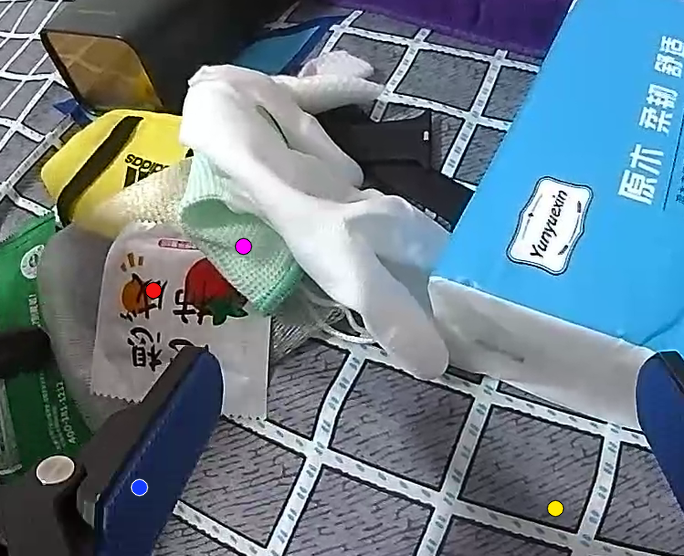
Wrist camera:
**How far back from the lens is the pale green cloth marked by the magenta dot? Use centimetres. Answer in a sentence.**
The depth of the pale green cloth marked by the magenta dot is 17.0cm.

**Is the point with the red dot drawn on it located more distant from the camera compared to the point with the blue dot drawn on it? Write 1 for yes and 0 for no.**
1

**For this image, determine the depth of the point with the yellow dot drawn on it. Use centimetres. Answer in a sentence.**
The estimated depth of the point with the yellow dot drawn on it from the camera is 14.8cm.

